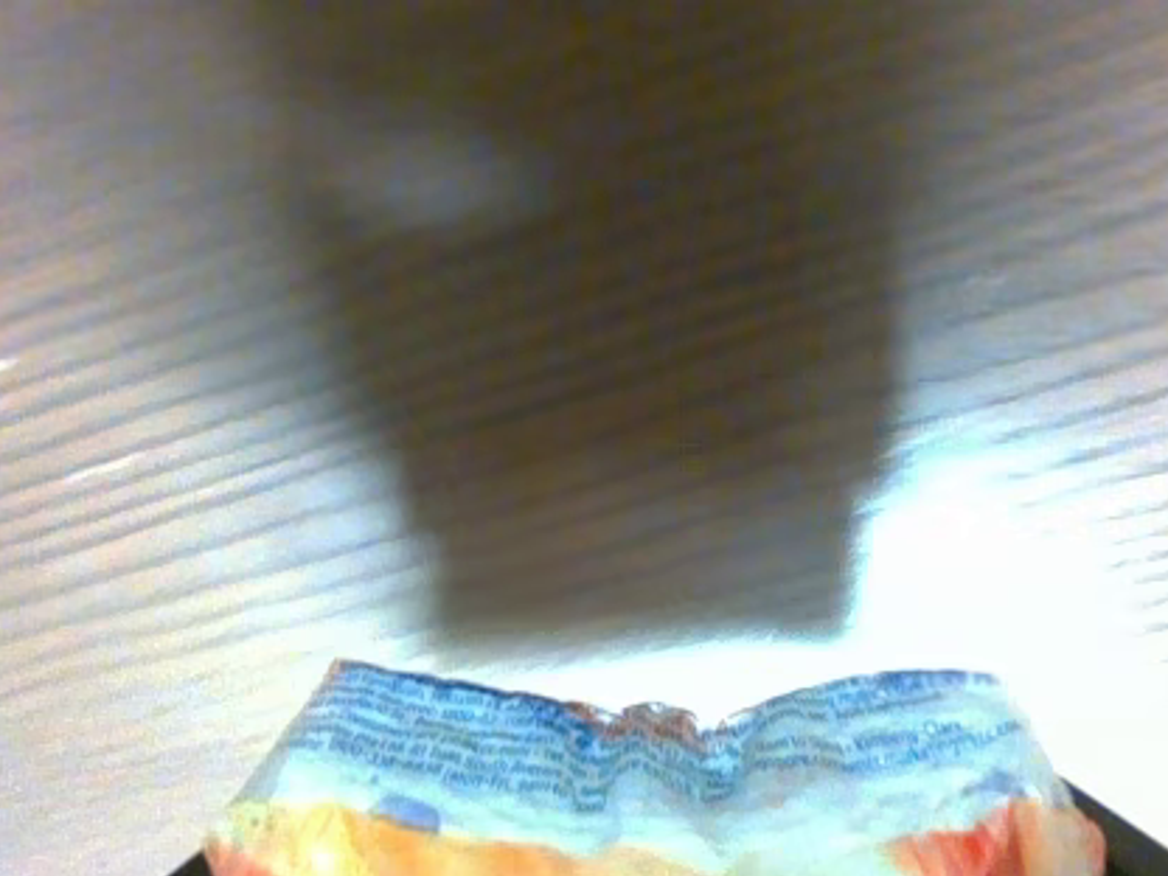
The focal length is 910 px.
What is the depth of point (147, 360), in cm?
11.0
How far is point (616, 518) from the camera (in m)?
0.120
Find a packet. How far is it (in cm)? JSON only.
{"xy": [649, 826], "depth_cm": 7.3}
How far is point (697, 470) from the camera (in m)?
0.116
